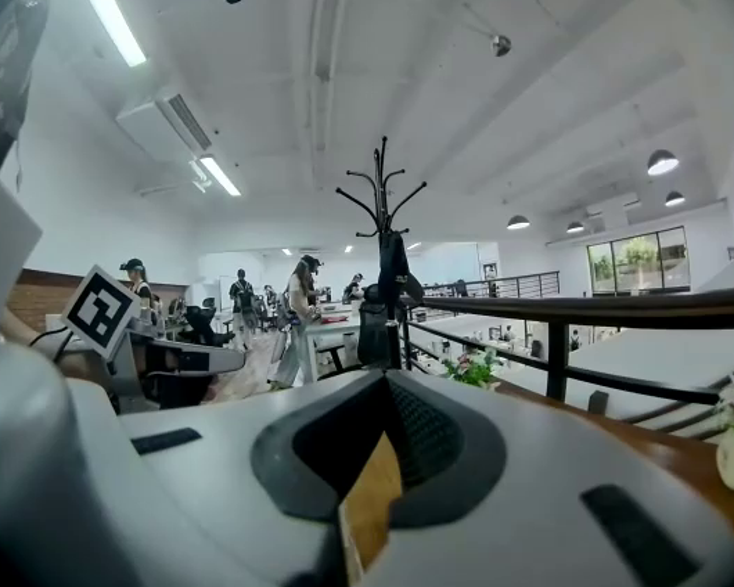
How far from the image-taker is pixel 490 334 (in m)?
4.195

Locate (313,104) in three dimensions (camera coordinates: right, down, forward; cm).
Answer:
(-69.5, -224.7, 191.2)

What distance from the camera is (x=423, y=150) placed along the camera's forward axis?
322.4 cm

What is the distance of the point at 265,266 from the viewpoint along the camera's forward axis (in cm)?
443.8

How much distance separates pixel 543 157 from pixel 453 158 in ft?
6.337

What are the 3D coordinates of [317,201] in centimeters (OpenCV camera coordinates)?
(-107.1, -193.6, 414.1)

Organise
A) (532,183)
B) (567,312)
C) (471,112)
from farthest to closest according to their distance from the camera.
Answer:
(532,183), (471,112), (567,312)

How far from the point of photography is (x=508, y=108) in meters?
1.976

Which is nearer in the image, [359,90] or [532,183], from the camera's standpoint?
[359,90]

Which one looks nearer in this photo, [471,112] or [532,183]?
[471,112]

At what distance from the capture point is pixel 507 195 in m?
4.214

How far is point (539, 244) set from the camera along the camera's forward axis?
14.906 ft

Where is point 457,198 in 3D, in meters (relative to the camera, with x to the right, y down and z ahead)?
(2.115, -2.202, 4.302)

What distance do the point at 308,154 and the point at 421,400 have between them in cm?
382.6

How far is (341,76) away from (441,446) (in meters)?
3.010

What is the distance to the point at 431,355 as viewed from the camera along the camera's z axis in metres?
1.406

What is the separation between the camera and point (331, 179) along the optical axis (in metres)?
3.970

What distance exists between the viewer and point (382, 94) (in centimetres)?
201.1

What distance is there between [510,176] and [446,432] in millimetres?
5414

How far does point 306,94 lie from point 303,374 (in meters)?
3.216

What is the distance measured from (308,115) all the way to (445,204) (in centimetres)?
339.4

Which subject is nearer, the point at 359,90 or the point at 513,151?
the point at 359,90

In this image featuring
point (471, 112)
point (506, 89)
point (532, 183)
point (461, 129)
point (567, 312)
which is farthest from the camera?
point (532, 183)
